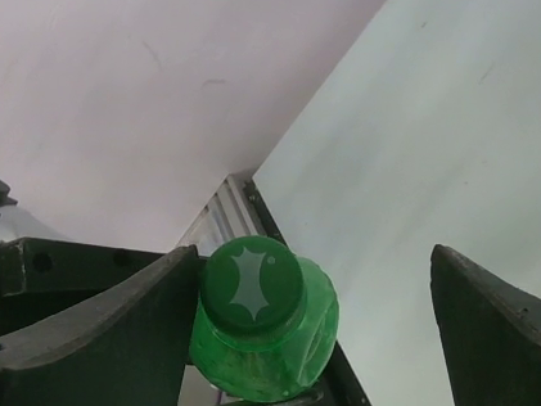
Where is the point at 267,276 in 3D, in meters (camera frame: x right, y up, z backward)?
(0.000, -0.021, -0.144)

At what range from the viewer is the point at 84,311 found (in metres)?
0.100

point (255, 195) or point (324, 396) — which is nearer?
point (324, 396)

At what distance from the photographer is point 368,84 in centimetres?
66.2

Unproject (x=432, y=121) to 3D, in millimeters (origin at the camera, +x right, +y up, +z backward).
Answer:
(182, 91, -548)

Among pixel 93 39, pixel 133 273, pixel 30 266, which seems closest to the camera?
pixel 30 266

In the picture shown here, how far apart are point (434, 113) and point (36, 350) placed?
53.4 cm

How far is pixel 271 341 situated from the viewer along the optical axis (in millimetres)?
147

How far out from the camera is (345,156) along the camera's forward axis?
64.7cm

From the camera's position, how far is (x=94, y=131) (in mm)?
751

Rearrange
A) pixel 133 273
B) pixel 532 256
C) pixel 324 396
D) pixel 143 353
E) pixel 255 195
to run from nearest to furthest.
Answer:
pixel 143 353
pixel 133 273
pixel 532 256
pixel 324 396
pixel 255 195

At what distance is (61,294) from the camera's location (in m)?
0.210

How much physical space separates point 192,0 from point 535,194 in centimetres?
50.4

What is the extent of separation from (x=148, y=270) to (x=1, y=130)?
0.684 meters

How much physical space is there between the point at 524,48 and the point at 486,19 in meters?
0.074

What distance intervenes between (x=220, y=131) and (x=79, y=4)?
265mm

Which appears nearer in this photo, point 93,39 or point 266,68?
point 93,39

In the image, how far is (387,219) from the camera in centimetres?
55.0

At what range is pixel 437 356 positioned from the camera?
443 millimetres

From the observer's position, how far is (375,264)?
0.540m

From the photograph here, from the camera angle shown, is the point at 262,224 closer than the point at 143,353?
No

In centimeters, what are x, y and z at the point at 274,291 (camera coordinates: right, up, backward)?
(0.1, -2.5, -14.3)

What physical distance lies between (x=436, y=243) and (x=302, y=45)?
0.412 metres
